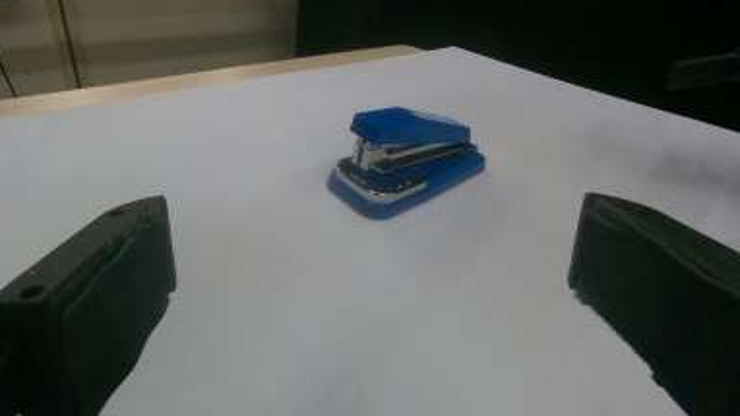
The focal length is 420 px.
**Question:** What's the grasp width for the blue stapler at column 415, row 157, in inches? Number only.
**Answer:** 2.7

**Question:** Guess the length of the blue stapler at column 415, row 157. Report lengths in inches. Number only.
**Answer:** 4.2

